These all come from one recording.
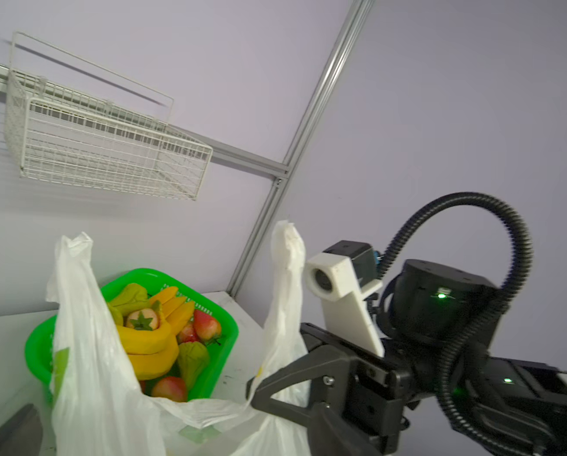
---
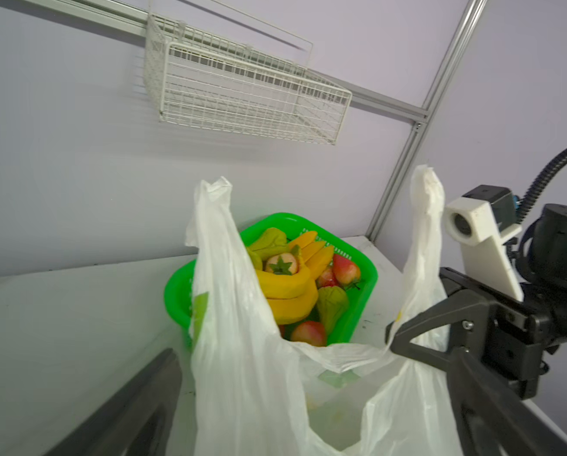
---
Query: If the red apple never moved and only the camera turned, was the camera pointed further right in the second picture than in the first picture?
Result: no
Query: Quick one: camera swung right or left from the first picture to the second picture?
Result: left
